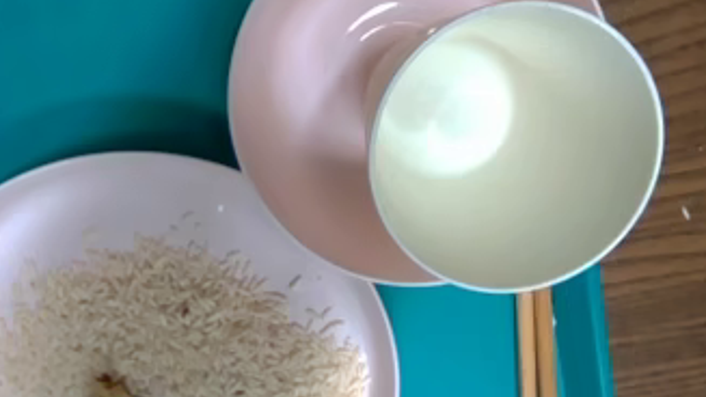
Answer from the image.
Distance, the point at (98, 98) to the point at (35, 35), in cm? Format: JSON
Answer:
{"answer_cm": 2.9}
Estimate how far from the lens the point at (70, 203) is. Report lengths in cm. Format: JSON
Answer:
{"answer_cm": 24.9}
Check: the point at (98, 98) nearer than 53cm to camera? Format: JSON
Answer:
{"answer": true}
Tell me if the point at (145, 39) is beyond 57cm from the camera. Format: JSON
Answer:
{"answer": false}
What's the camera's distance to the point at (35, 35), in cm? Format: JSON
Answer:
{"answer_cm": 24.4}
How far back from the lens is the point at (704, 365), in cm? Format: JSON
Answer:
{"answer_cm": 30.3}
